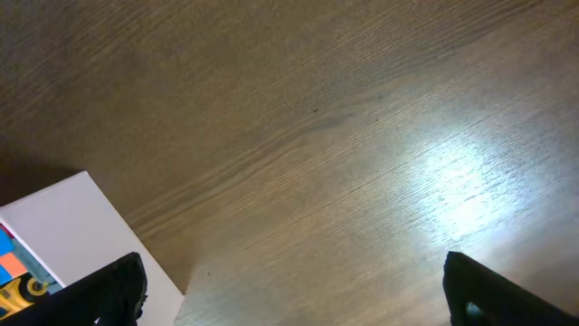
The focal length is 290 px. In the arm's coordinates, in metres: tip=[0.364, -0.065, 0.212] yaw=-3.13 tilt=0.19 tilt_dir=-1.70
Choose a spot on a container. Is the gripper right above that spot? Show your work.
Container: at (63, 227)
Spot straight below the gripper: (282, 146)
Error right in the picture ≈ -0.191 m
Error up in the picture ≈ -0.060 m
Picture right, in the arm's axes = (cos(yaw), sin(yaw)) = (cos(-3.13), sin(-3.13)) = (-1.000, -0.012)
Picture up, in the arm's axes = (-sin(yaw), cos(yaw)) = (0.012, -1.000)
Move = error right * picture right + error up * picture up = -0.191 * (-1.000, -0.012) + (-0.060) * (0.012, -1.000) = (0.190, 0.062) m
Target = tip + move = (0.364, -0.065) + (0.190, 0.062) = (0.554, -0.003) m
Length of the move = sqrt(0.190^2 + 0.062^2) = 0.200 m
Lined up (within 0.02 m)? 0.200 >= 0.02, so no
